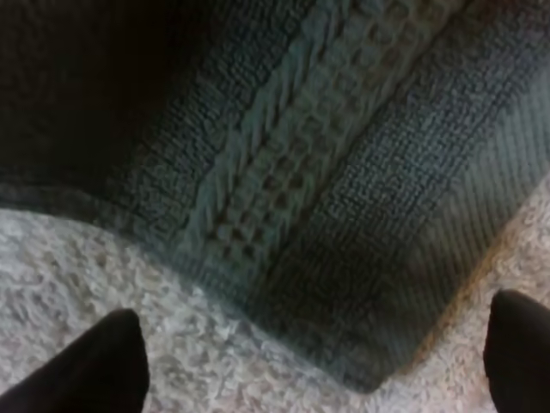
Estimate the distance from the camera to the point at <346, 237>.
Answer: 5.3in
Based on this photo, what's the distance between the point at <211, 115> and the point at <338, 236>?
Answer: 1.7in
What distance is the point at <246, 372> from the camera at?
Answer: 5.5in
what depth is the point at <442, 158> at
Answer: 5.1in
